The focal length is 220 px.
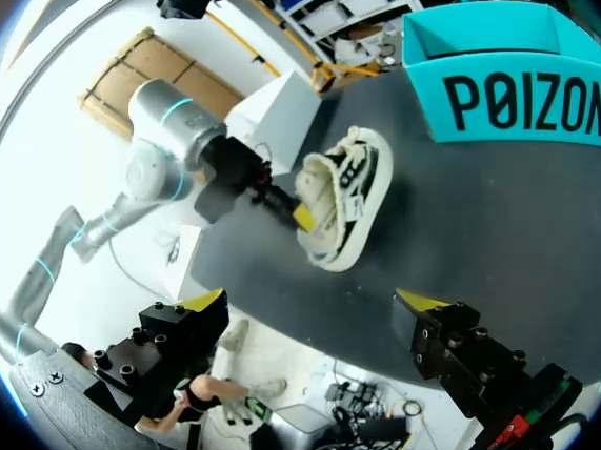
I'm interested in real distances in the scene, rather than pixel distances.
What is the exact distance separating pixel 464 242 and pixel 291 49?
7.806 feet

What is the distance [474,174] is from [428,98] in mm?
129

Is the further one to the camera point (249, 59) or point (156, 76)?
point (249, 59)

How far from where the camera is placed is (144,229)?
4.184 ft

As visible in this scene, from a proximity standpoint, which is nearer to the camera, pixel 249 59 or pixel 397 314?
pixel 397 314

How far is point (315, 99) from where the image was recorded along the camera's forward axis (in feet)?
1.990

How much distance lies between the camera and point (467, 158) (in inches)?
10.25

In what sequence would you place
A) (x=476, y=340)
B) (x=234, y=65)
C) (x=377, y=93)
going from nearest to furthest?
(x=476, y=340)
(x=377, y=93)
(x=234, y=65)

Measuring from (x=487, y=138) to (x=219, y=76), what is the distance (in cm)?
188.7

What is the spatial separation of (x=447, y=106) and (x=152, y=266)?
68.36 inches

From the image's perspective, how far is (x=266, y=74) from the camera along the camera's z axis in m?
1.706

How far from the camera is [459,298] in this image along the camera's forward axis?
20.8cm

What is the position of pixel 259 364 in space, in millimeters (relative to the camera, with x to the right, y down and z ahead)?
(-289, 953, 1292)

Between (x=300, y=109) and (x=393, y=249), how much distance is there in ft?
1.534

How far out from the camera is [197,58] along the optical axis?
4.204 feet

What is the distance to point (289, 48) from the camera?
173.9 centimetres

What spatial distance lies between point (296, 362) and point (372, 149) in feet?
4.006

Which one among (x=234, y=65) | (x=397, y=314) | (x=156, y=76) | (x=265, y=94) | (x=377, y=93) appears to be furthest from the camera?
(x=234, y=65)

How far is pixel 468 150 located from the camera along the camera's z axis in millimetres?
262

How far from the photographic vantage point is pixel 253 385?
3.706 feet

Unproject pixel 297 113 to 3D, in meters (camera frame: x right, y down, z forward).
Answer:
(-0.011, -0.307, 0.559)

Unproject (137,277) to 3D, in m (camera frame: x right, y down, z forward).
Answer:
(-1.154, 0.377, 1.236)

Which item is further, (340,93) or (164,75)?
(164,75)
